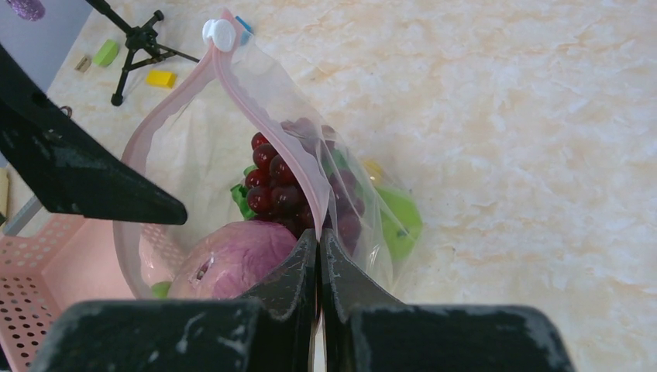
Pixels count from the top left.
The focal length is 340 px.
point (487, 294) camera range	35.2 cm
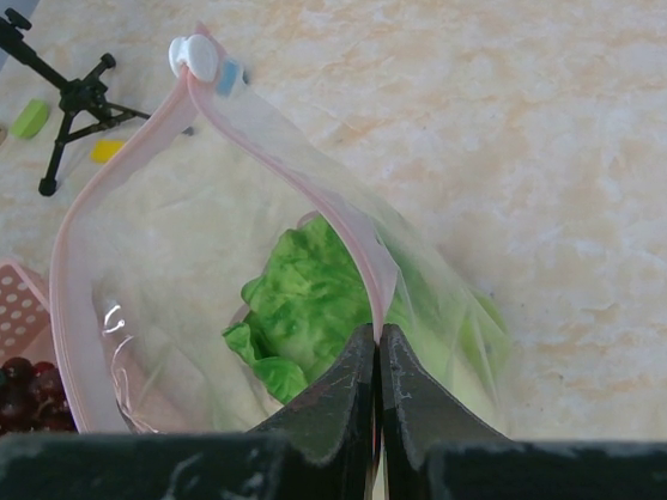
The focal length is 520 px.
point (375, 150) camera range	50.7 cm
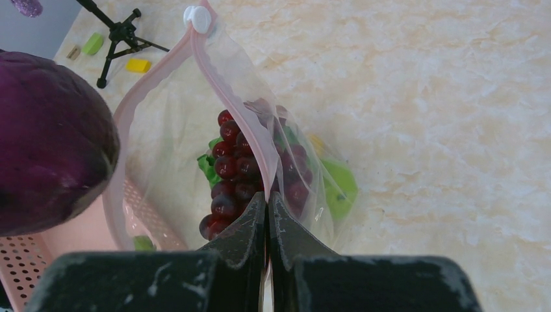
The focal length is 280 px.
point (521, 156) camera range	35.0 cm
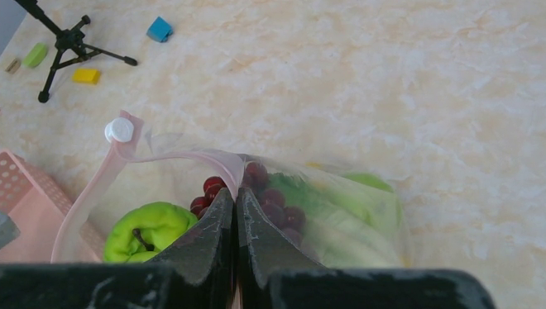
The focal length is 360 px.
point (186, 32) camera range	60.4 cm
